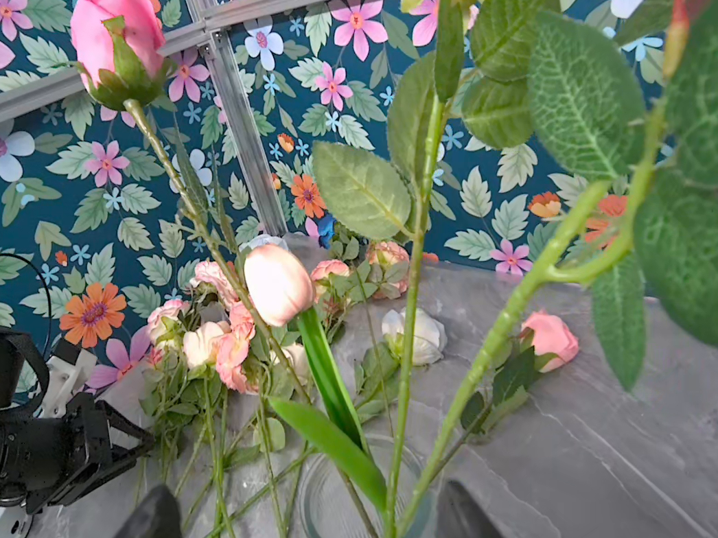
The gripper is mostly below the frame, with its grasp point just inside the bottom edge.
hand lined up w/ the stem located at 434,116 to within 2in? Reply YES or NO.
NO
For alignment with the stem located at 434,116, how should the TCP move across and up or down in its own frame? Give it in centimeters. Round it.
6 to the right, 4 up
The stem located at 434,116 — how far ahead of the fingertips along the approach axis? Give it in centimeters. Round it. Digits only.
15
